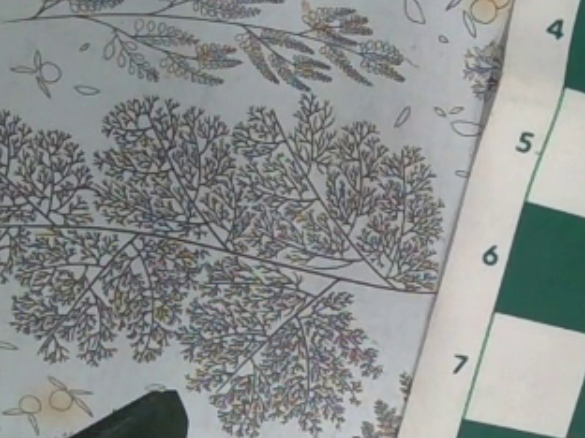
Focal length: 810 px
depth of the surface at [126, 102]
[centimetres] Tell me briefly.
From the viewpoint of this photo, the surface at [126, 102] is 25.0cm away.

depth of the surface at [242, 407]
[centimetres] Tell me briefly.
From the viewpoint of this photo, the surface at [242, 407] is 25.7cm away.

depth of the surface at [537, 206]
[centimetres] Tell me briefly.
From the viewpoint of this photo, the surface at [537, 206] is 25.1cm away.

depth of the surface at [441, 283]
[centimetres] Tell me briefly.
From the viewpoint of this photo, the surface at [441, 283] is 25.4cm away.

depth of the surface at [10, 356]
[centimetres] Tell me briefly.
From the viewpoint of this photo, the surface at [10, 356] is 25.5cm away.

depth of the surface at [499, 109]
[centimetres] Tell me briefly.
From the viewpoint of this photo, the surface at [499, 109] is 24.9cm away.

